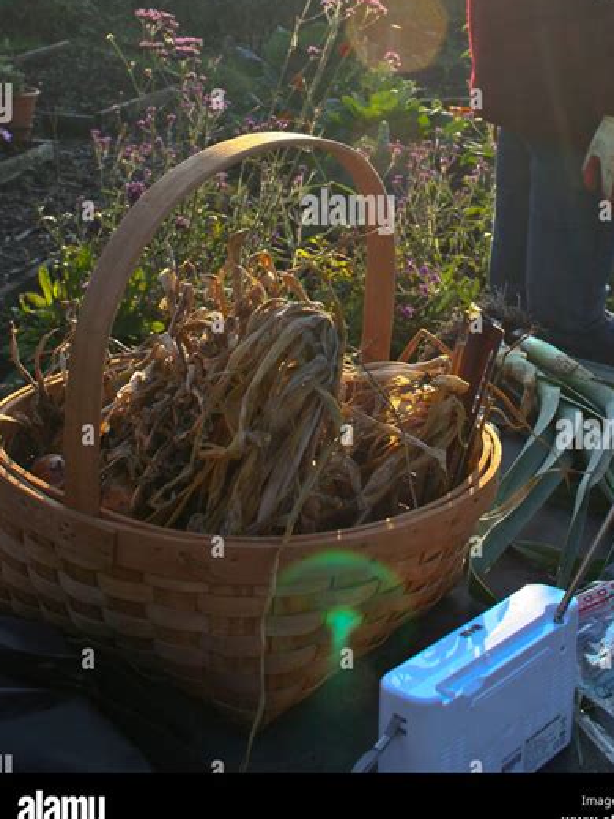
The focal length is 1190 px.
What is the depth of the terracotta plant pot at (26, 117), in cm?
546.9
